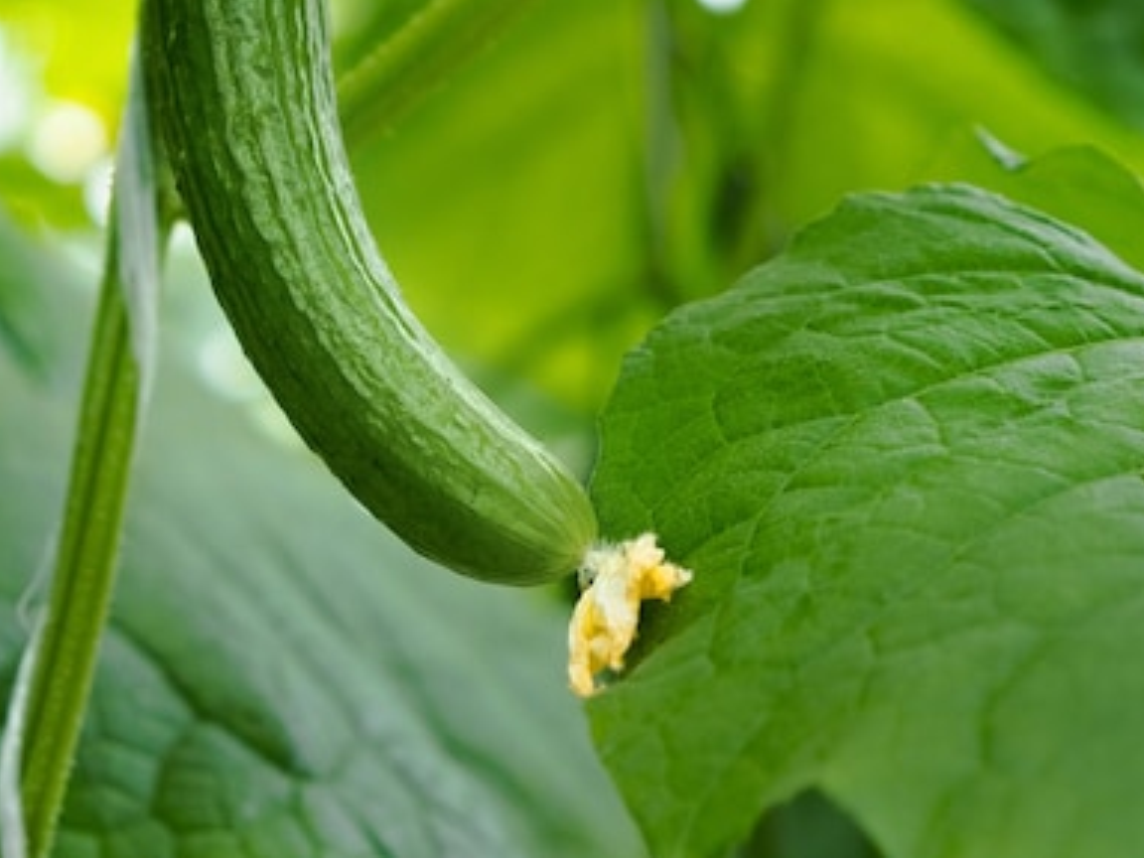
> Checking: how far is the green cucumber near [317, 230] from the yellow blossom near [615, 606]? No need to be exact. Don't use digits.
Three inches
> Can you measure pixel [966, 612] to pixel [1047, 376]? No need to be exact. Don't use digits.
Three inches
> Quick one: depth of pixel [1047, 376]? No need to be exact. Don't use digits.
Twenty-five inches
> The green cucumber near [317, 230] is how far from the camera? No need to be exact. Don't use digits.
Twenty-four inches
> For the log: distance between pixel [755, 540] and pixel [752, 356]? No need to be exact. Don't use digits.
Two inches
